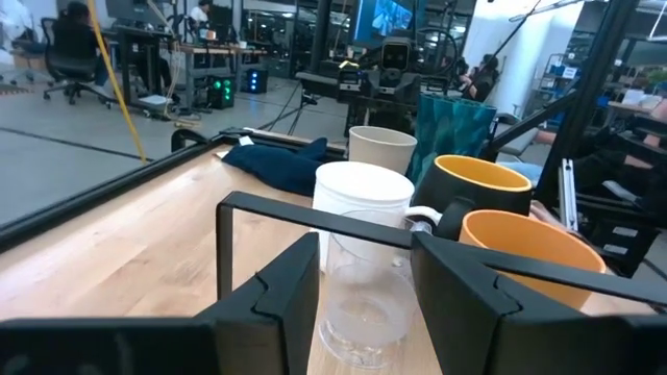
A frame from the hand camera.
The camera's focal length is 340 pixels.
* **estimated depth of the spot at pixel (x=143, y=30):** 150.5 inches.
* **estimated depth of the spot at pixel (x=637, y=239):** 29.0 inches.
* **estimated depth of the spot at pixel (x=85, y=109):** 159.3 inches.
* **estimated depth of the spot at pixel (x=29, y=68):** 158.5 inches.
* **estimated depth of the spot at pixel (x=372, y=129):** 17.5 inches.
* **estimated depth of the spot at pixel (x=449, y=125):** 15.5 inches.
